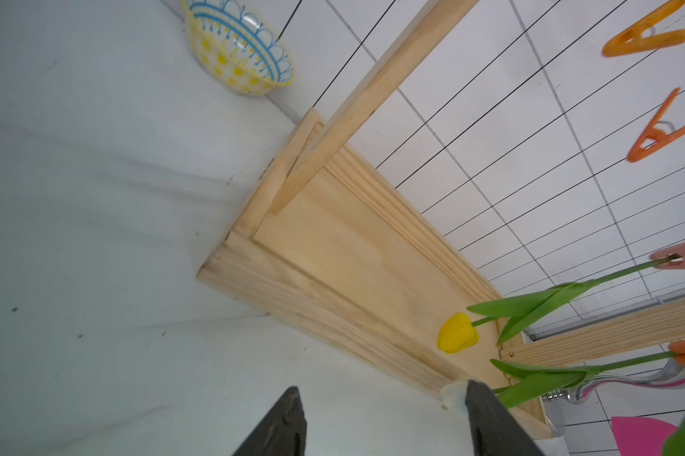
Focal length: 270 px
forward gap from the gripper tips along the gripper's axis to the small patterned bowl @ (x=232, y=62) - 26 cm
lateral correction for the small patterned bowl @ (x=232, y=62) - left
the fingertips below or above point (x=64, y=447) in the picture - above
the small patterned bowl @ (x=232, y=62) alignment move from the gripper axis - 15 cm to the left and 12 cm up
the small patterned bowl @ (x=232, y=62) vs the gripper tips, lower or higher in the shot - higher
